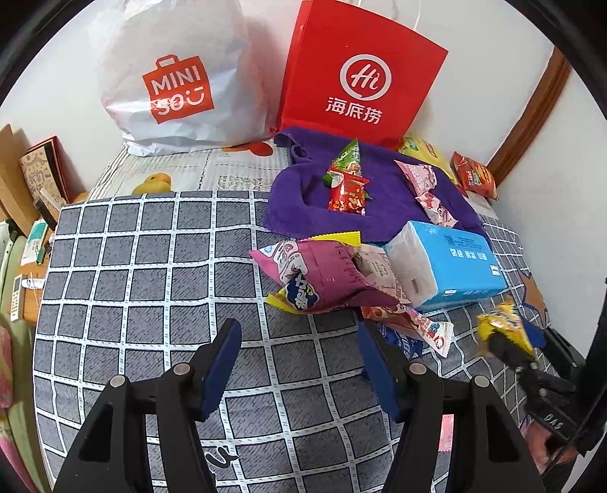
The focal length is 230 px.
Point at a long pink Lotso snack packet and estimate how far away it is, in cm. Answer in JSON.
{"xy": [319, 276], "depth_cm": 15.9}
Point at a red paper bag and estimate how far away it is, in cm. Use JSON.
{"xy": [361, 74], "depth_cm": 25.9}
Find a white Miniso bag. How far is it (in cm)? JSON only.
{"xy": [180, 86], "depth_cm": 20.8}
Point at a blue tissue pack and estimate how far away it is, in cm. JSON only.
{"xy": [443, 267], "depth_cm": 19.6}
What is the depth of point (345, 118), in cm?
32.8
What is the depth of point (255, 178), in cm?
29.6
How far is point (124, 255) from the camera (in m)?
0.187
